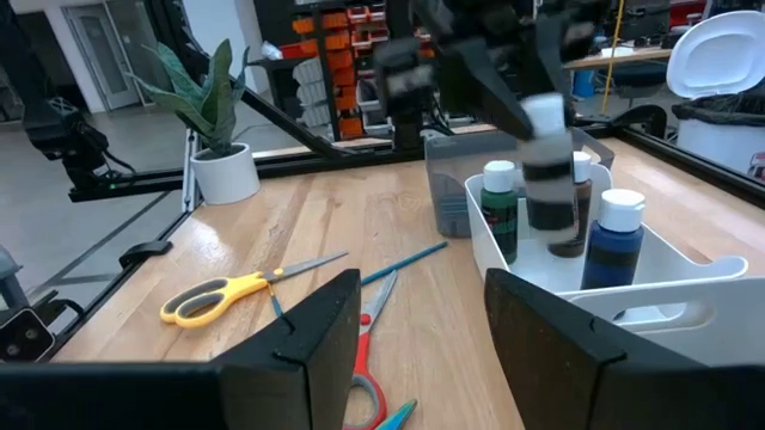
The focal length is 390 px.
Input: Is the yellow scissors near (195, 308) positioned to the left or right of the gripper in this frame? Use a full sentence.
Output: The yellow scissors near (195, 308) are positioned to the gripper's left.
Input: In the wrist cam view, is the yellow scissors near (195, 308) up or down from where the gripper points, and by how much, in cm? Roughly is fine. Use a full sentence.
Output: Measured in the wrist cam image, the yellow scissors near (195, 308)'s vertical distance from the end effector's aim line is 16 cm down.
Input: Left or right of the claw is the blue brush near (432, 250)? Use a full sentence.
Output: Relative to the end effector, the blue brush near (432, 250) falls on the right.
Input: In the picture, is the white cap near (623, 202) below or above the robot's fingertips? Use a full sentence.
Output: The white cap near (623, 202) appears above the robot's fingertips in the picture.
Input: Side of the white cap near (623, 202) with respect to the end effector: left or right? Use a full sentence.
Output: In the photo, the white cap near (623, 202) is found to the right of the gripper.
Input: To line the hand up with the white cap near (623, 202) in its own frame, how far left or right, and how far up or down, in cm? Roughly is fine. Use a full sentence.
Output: Aligning the claw with the white cap near (623, 202) in the end effector's frame takes 16 cm right and 3 cm down.
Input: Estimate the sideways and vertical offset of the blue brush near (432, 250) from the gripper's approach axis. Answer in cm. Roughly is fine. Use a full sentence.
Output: The sideways and vertical offset from the gripper's axis to the blue brush near (432, 250) is 5 cm right and 13 cm down.
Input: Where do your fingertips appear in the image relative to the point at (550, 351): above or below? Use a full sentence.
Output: In the image, the fingertips are above the point at (550, 351).
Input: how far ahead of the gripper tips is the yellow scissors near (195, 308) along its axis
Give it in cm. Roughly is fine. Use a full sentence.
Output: The approach-axis offset between the TCP and the yellow scissors near (195, 308) is 23 cm.
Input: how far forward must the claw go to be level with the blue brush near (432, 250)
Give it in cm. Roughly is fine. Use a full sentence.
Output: The remaining forward travel before the fingers are even with the blue brush near (432, 250) is 29 cm.
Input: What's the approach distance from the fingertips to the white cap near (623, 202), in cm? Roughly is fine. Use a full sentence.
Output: Along the tool axis, the white cap near (623, 202) sits beyond the tool tip by 16 cm.
